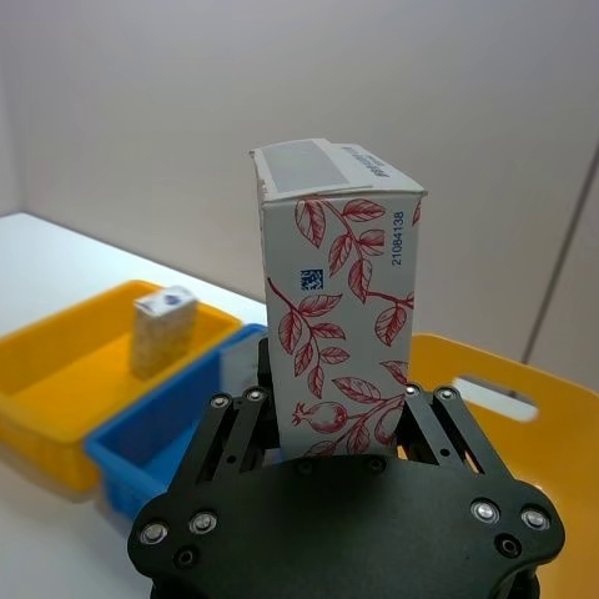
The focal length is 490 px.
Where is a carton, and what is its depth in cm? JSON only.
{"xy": [336, 323], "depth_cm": 11.9}
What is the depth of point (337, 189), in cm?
10.7
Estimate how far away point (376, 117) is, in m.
0.57
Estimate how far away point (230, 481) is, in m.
0.12
